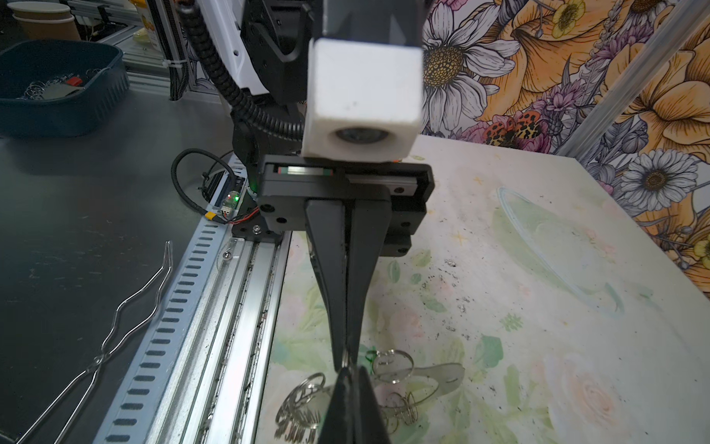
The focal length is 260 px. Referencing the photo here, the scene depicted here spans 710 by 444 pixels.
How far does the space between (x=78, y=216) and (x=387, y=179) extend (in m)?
0.435

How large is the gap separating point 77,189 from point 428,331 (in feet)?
1.728

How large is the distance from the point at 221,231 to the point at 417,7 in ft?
1.209

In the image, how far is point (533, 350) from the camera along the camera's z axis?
324mm

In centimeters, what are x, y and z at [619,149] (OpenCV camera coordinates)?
(64.7, -16.4, 64.1)

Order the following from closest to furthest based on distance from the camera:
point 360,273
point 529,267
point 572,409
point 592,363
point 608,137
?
point 360,273, point 572,409, point 592,363, point 529,267, point 608,137

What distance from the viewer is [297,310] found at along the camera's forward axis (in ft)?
1.013

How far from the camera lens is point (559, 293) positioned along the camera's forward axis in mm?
392

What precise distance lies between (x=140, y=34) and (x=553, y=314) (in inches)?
45.18

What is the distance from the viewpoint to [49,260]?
0.298 meters

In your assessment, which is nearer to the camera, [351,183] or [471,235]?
[351,183]

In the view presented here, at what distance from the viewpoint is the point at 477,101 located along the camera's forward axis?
66.5 centimetres

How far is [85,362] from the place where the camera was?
241 millimetres

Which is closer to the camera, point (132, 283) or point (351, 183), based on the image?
point (351, 183)

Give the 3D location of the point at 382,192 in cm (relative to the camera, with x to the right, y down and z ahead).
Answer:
(1.4, -1.4, 13.9)

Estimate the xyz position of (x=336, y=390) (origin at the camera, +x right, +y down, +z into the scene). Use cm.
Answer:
(-0.6, 4.8, 7.7)

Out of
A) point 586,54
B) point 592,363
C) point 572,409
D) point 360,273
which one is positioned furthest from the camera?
point 586,54

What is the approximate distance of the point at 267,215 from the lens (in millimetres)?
153

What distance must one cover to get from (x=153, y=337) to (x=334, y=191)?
0.271 meters

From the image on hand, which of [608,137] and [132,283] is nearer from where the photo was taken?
[132,283]

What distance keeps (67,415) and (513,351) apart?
1.511 ft

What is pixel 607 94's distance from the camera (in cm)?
64.7

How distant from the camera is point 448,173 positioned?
1.838 ft
